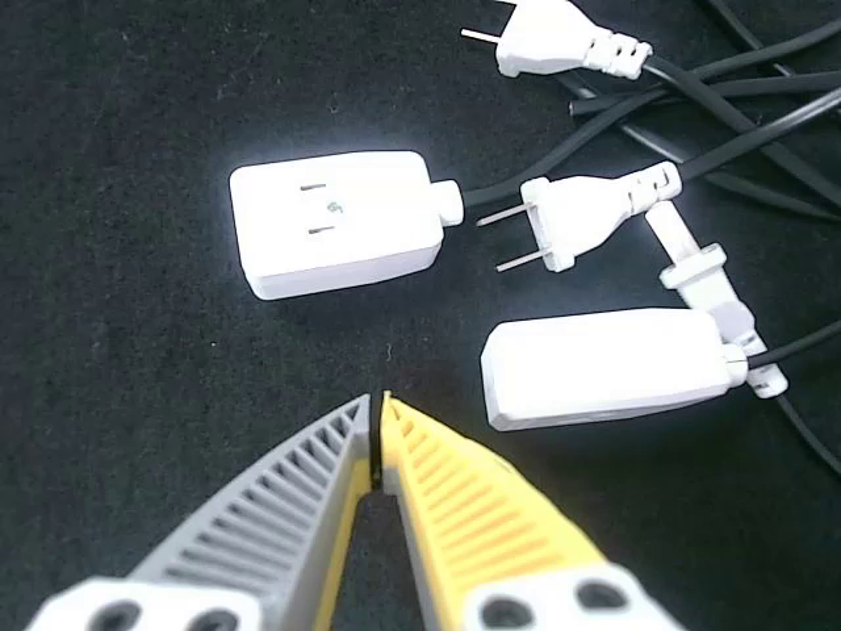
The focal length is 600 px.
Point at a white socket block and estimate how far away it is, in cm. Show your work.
Location: (334, 233)
Edge pixels: (236, 236), (460, 202)
Size in pixels = √((460 - 236)² + (236 - 202)²) = 227 px
Real size ≈ 5.6 cm
Distance = focal length · real size / size in pixels = 600 · 5.6 / 227 = 14.8 cm
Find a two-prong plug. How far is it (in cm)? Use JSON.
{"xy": [577, 228], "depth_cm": 14.9}
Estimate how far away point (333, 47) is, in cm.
17.9
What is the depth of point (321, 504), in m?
0.093
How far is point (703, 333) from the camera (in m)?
0.134
